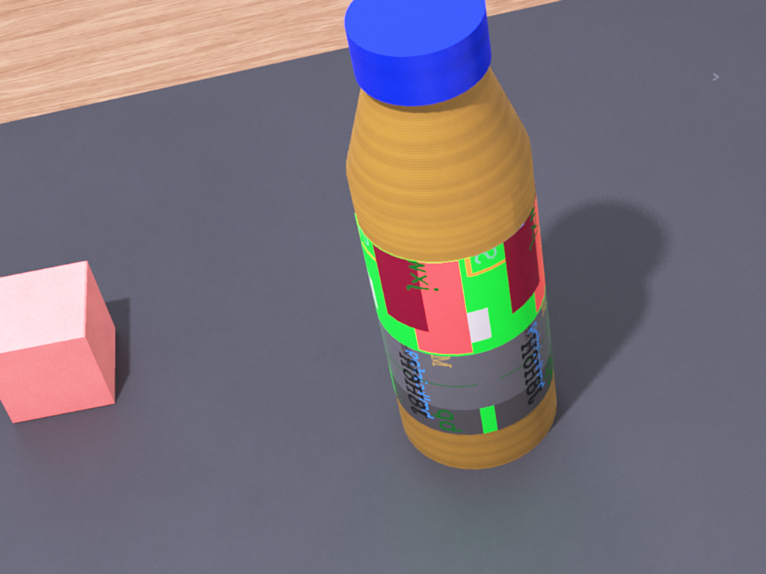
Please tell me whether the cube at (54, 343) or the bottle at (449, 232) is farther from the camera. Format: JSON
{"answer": "cube"}
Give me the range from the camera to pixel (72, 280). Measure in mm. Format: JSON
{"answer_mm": 417}
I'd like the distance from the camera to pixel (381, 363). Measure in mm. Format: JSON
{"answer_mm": 418}
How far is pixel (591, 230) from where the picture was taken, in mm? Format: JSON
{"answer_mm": 443}
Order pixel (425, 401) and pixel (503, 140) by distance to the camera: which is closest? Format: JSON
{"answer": "pixel (503, 140)"}
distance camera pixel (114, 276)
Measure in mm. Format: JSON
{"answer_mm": 460}
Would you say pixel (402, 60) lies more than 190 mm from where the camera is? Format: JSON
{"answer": true}
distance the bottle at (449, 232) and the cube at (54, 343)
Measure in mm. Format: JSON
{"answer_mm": 133}
